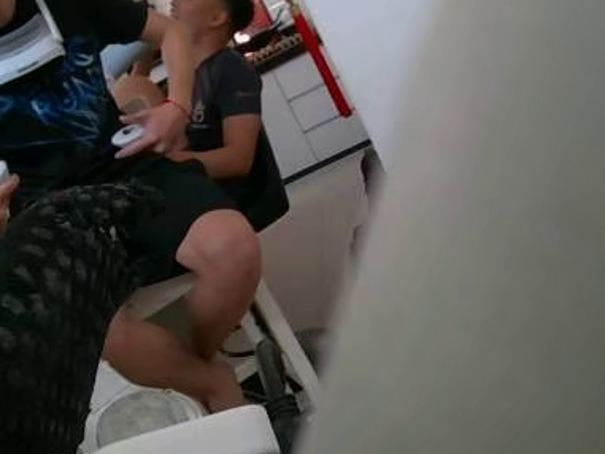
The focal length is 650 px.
The distance between the lens and the spot at pixel x=45, y=59 is 1.3 meters.
In camera coordinates, the spot at pixel x=192, y=229 has a depth of 1.1 meters.
The straight-line distance between the spot at pixel x=318, y=7 and the spot at pixel x=35, y=23 is 0.6 meters.
